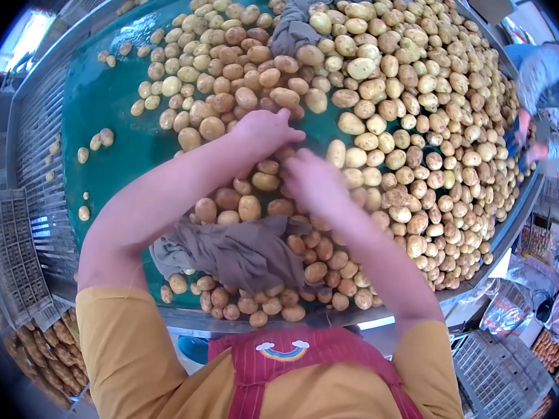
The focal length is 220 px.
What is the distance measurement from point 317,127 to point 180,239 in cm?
34.7

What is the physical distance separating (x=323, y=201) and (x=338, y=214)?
29mm

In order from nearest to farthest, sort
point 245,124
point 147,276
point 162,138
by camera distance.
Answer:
point 245,124, point 162,138, point 147,276

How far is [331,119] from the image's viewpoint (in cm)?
38.9

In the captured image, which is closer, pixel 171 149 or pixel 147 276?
pixel 171 149

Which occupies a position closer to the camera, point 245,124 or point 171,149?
point 245,124

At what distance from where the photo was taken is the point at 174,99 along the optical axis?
14.16 inches

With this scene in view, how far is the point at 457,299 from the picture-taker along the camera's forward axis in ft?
1.351

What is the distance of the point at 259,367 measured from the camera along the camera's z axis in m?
0.190

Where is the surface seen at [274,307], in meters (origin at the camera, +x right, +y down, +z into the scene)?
(-0.013, 0.216, 0.441)

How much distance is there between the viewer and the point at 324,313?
45.8 cm

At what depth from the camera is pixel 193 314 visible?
47.0 cm

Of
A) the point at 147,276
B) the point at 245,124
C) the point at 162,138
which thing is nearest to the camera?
the point at 245,124

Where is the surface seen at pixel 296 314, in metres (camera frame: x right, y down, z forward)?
(0.036, 0.229, 0.428)

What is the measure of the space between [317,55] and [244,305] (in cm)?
52.9

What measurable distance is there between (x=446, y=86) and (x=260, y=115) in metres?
0.412

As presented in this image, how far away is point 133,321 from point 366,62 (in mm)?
484

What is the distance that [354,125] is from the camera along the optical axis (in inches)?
14.65

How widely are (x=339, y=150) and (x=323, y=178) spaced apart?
10.5 centimetres

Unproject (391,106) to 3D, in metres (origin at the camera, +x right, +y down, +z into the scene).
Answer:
(0.213, -0.199, 0.337)

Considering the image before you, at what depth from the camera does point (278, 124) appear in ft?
1.053

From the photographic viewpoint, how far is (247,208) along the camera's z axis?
39.4cm
